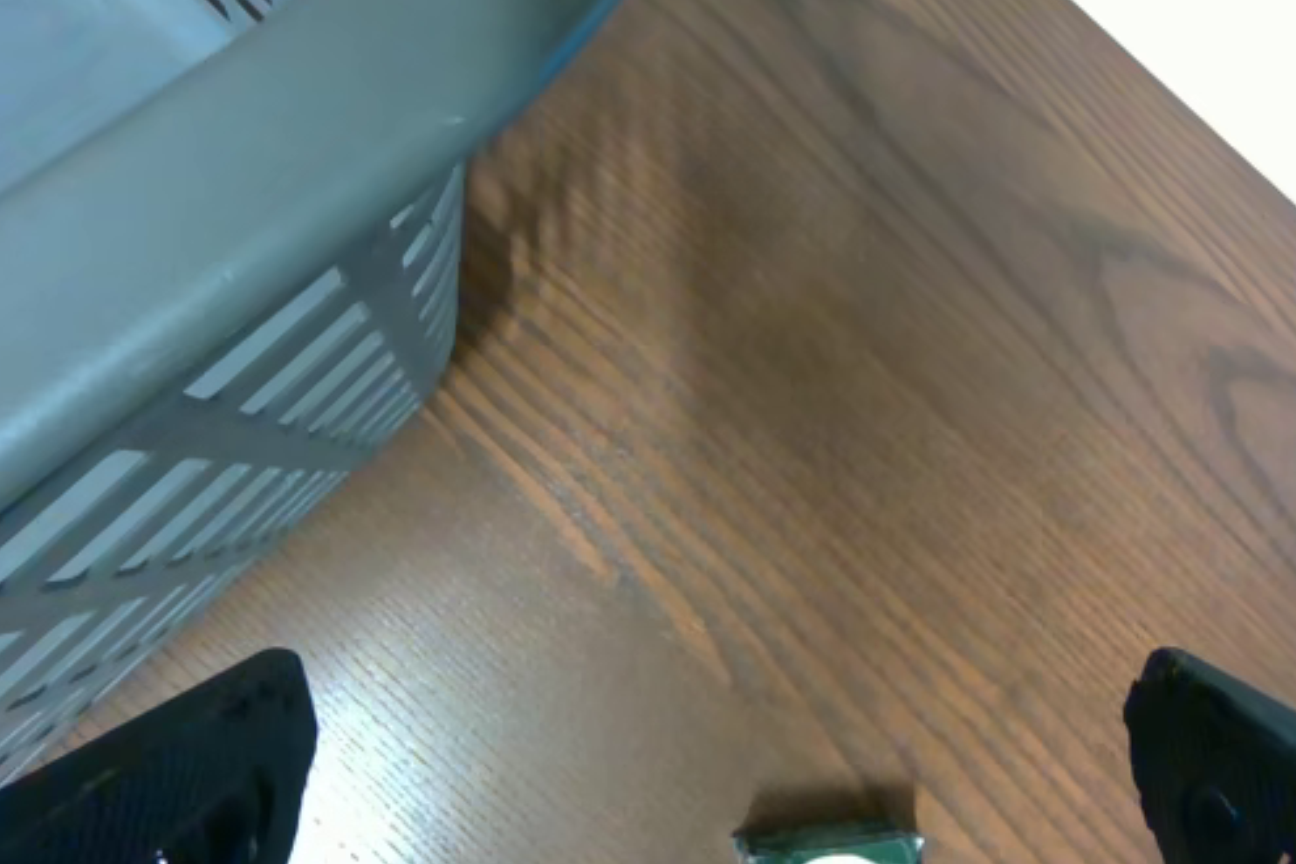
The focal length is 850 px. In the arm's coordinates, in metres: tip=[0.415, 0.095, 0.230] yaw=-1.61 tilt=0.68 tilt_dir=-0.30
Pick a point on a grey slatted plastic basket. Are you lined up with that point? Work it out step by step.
Grey slatted plastic basket: at (168, 184)
Going straight down, the gripper lands at: (579, 606)
Offset right in the image ≈ -0.056 m
Offset up in the image ≈ 0.050 m
Image right, in the arm's axes = (cos(yaw), sin(yaw)) = (cos(-1.61), sin(-1.61)) = (-0.039, -0.999)
Image up, in the arm's axes = (-sin(yaw), cos(yaw)) = (0.999, -0.039)
Move = offset right × image right + offset up × image up = -0.056 × (-0.039, -0.999) + 0.050 × (0.999, -0.039) = (0.052, 0.054) m
Target = tip + move = (0.415, 0.095) + (0.052, 0.054) = (0.467, 0.149) m
Length of the move = √(0.052² + 0.054²) = 0.075 m
Lined up (within 0.02 m)? 0.075 ≥ 0.02, so no
